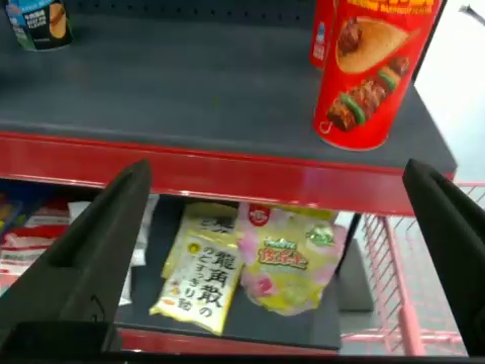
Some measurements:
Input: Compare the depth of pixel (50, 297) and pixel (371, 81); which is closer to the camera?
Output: pixel (50, 297)
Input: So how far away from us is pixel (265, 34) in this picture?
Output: approx. 46.4 centimeters
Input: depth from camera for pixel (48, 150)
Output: approx. 27.1 centimeters
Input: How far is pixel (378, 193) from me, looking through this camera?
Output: approx. 26.3 centimeters
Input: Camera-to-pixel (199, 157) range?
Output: approx. 26.2 centimeters
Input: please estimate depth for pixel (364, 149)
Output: approx. 26.1 centimeters
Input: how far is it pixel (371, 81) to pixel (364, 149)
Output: approx. 5.7 centimeters
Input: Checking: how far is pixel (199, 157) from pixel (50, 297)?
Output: approx. 19.6 centimeters
